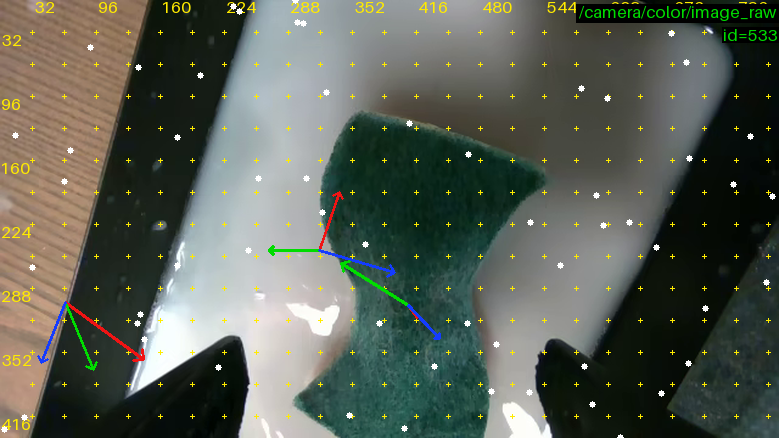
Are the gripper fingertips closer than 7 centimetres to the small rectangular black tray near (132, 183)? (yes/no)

No.

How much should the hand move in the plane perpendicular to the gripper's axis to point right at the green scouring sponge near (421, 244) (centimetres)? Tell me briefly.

Go 0.9 centimetres right and 1.3 centimetres up.

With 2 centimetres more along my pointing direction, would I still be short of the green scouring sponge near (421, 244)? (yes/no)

Yes.

